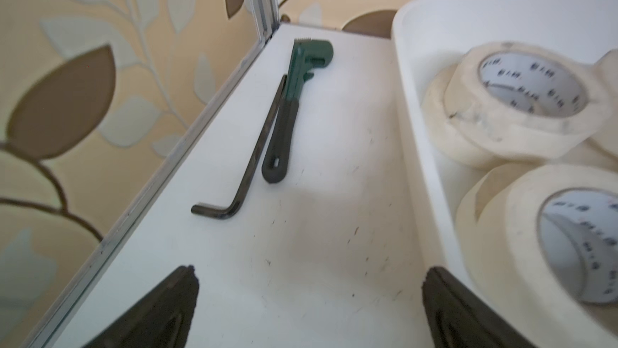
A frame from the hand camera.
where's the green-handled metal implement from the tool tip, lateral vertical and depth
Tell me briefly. The move is 0.1 inches to the right, 1.7 inches up and 11.6 inches forward.
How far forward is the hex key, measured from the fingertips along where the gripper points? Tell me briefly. 4.6 inches from the fingertips.
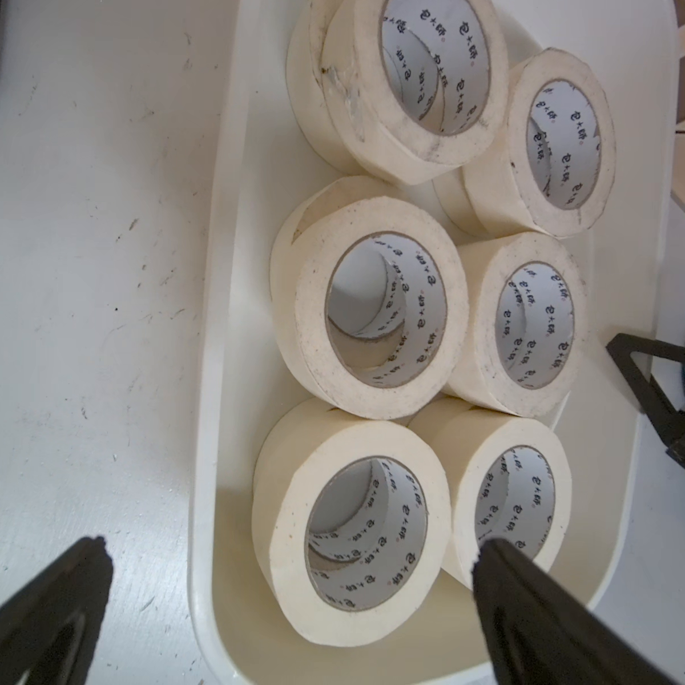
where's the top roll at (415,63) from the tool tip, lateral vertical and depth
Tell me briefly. The move is 2.8 inches to the right, 4.8 inches up and 8.0 inches forward.
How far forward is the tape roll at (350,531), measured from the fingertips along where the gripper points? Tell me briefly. 4.1 inches from the fingertips.
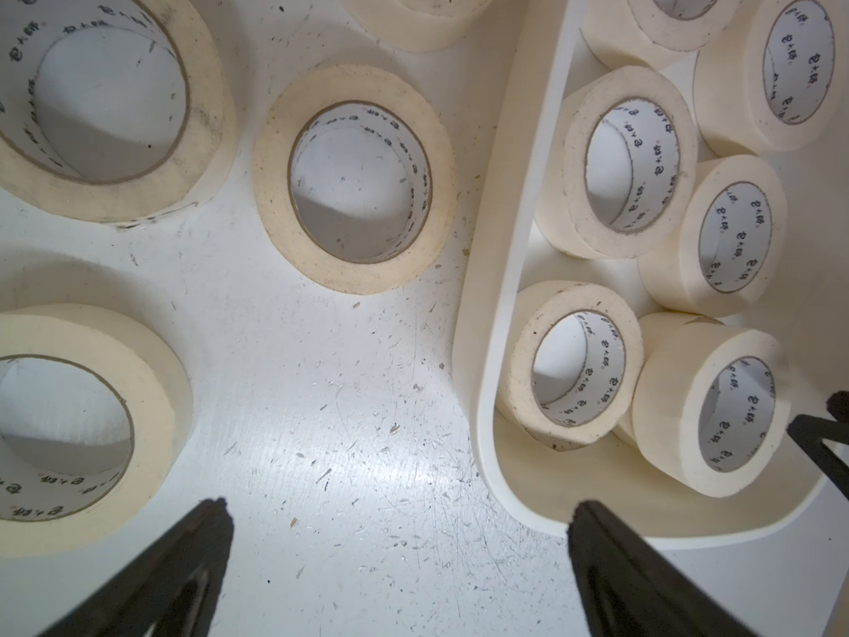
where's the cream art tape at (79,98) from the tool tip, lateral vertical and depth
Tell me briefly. The move is 6.5 inches to the left, 3.9 inches up and 5.8 inches forward.
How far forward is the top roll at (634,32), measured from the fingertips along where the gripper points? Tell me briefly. 8.6 inches from the fingertips.
